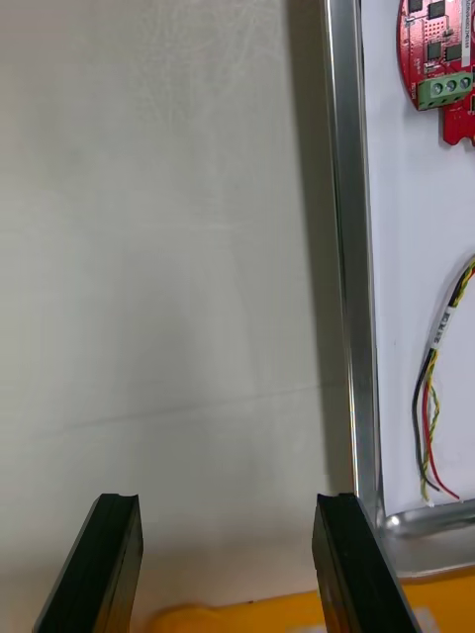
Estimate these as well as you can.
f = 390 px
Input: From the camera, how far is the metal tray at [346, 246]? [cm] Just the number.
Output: 17.2
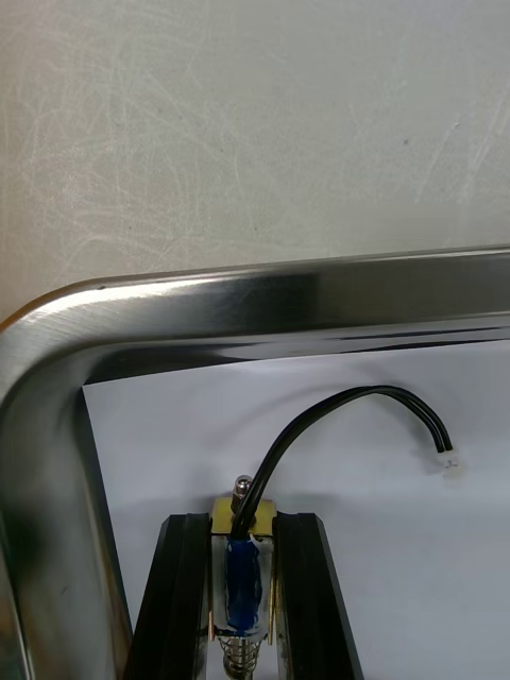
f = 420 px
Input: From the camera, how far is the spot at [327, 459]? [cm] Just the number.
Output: 10.8
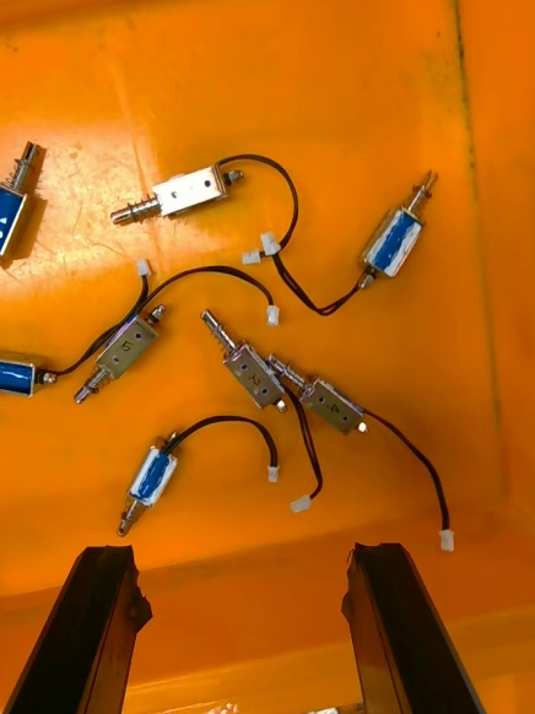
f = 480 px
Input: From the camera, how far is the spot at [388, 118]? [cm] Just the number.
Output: 21.4
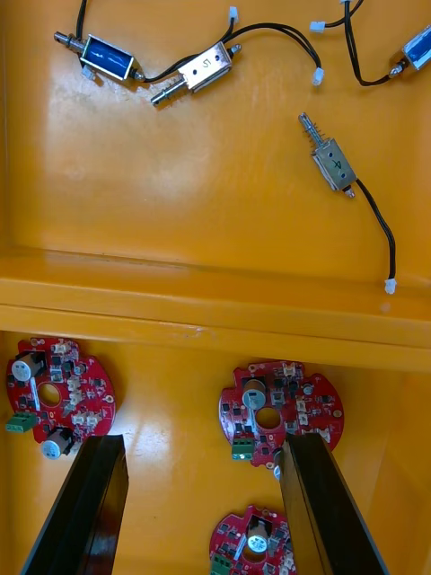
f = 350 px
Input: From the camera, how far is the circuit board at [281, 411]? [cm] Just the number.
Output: 26.0
